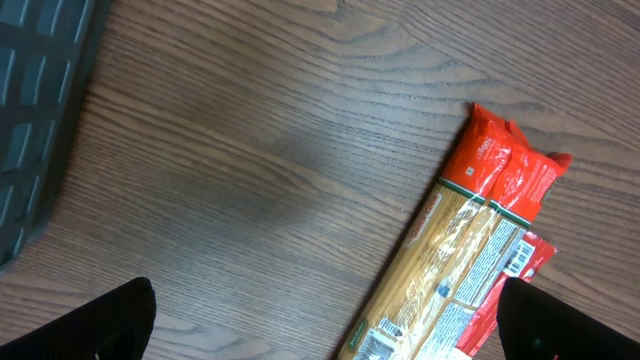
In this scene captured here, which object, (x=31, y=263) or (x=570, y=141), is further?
(x=570, y=141)

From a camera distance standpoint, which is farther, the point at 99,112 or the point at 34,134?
the point at 99,112

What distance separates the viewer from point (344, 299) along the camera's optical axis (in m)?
0.289

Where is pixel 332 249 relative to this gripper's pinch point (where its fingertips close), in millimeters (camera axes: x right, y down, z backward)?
(10, 25, -183)

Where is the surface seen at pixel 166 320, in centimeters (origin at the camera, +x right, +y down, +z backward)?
(-13.3, 11.9, -27.6)

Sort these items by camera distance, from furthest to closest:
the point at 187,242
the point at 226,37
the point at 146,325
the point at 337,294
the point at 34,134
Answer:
the point at 337,294, the point at 187,242, the point at 226,37, the point at 34,134, the point at 146,325

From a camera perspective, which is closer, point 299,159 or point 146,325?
point 146,325

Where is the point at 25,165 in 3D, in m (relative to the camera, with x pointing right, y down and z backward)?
(-0.175, -0.009, -0.190)

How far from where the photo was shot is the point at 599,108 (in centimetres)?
28.0

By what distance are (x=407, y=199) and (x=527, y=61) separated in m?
0.150

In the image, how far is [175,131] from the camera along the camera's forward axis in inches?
9.71

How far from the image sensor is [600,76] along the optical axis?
274mm

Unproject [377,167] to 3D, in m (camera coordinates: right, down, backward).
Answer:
(0.046, -0.011, -0.269)

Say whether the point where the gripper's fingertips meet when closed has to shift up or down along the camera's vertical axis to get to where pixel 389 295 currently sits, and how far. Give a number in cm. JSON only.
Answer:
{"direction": "down", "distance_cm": 6.1}

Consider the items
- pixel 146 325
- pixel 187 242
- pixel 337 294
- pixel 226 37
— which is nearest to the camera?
pixel 146 325

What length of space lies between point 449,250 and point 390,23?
18.2cm

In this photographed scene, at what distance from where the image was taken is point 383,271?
0.944 ft

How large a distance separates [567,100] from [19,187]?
1.335 ft

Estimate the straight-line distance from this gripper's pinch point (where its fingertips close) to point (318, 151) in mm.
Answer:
175

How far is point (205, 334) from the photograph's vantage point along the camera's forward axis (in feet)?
0.925

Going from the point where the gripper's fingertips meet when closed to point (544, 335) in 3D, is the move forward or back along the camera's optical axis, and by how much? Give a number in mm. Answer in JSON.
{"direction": "back", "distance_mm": 23}

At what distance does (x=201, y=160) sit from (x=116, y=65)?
90mm

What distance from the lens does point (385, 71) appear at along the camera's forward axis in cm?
25.5

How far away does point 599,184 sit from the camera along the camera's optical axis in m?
0.294

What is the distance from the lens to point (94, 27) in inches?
8.44

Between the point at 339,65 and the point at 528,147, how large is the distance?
160mm

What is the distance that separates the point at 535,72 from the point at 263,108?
0.226 m
